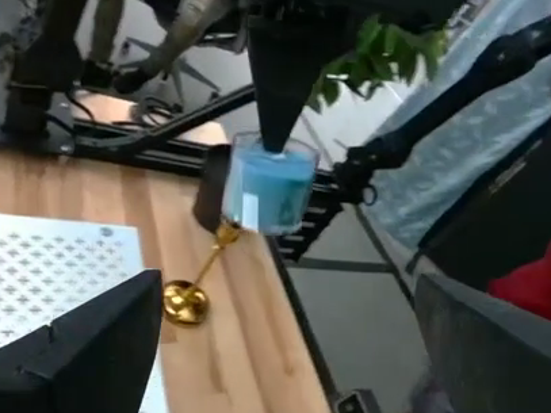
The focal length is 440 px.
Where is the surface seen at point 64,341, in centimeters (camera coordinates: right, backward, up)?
(-3.4, -6.8, -2.2)

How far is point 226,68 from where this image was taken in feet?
10.437

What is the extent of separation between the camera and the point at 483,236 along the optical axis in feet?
7.295

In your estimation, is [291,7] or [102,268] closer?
[291,7]

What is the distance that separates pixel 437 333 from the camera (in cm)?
9.7

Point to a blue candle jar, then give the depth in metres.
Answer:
[268,191], 0.237 metres

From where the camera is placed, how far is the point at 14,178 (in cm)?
54.9

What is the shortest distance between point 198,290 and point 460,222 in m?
2.017

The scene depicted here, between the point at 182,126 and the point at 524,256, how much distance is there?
6.485 ft

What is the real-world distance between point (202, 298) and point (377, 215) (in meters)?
2.131

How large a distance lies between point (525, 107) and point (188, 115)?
1885 mm

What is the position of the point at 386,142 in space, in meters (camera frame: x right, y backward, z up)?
(0.218, -0.886, 0.125)

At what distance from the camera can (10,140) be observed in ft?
1.856

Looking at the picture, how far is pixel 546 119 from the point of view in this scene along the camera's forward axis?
2.000 m

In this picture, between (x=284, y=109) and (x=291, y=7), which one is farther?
(x=284, y=109)

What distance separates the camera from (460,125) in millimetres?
2228

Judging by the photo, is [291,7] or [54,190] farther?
[54,190]

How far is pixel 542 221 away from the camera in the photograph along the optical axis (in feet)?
6.733
